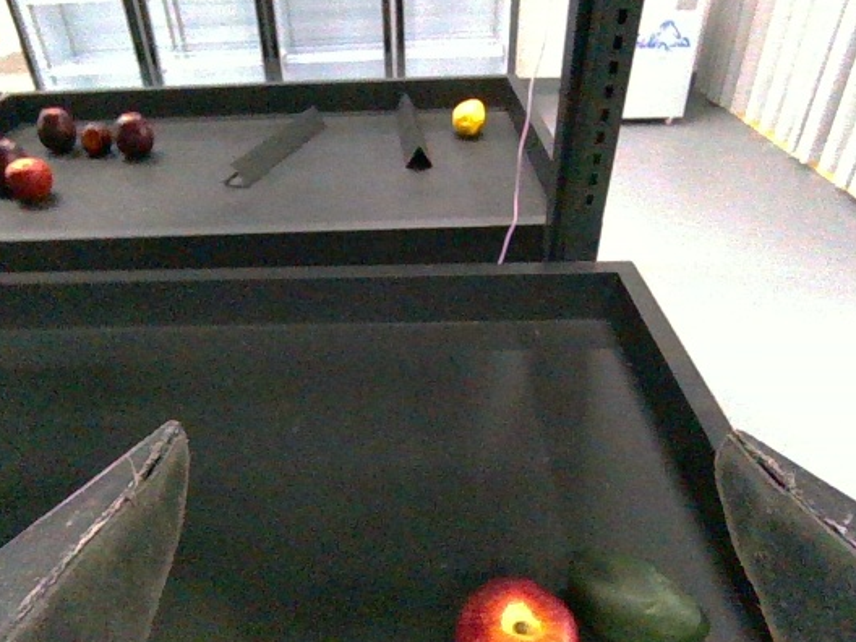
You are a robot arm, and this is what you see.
Query: How much farther forward along the approach axis is the dull green fruit at (641, 602) than the fingertips?
Result: Still 20.6 centimetres.
Query: How far up or down in the gripper frame must the TCP shift to be aligned with the dull green fruit at (641, 602)?
Result: Moving 33.0 centimetres down aligns it.
Query: Determine if the dull green fruit at (641, 602) is positioned left of the end effector. Answer yes or no.
Result: No
